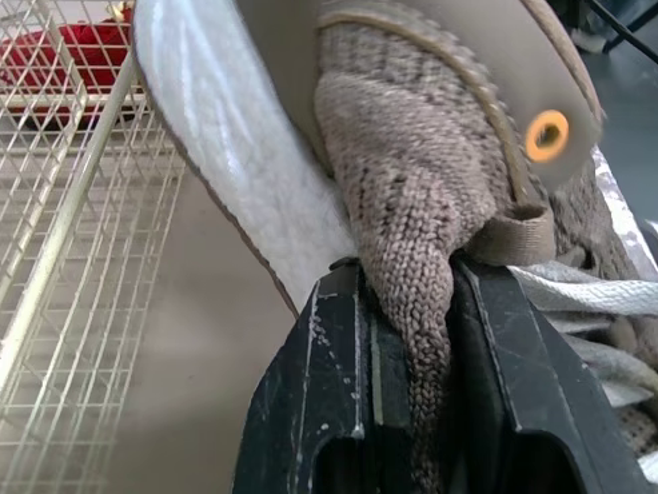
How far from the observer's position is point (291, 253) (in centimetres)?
10.4

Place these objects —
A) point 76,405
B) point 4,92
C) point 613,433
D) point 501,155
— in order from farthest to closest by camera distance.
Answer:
1. point 4,92
2. point 76,405
3. point 501,155
4. point 613,433

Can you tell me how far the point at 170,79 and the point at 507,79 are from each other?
67 millimetres

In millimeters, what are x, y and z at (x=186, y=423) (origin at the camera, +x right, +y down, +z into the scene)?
(-56, 69, 210)

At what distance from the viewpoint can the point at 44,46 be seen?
282 millimetres

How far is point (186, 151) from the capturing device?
0.365 feet

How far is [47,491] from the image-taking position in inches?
7.73

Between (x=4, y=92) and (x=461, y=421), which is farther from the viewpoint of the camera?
(x=4, y=92)

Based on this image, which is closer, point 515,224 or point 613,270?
point 515,224

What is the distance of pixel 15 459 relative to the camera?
0.200 metres

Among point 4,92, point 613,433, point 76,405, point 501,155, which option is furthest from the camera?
point 4,92

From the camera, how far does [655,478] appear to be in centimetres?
8.1

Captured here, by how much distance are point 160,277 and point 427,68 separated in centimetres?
20.0

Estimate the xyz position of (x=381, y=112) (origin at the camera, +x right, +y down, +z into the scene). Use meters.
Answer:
(0.008, -0.020, 0.079)

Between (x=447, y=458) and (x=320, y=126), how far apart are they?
2.16 inches

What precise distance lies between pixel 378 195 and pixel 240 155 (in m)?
0.041

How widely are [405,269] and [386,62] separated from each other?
35mm

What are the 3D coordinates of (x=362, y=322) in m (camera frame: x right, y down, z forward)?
(0.004, 0.010, 0.069)

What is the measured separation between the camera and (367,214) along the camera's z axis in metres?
0.074

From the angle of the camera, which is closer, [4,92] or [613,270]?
[613,270]

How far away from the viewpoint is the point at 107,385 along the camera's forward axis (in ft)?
0.727

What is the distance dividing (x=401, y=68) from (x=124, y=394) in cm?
18.9

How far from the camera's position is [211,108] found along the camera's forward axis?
0.345 feet
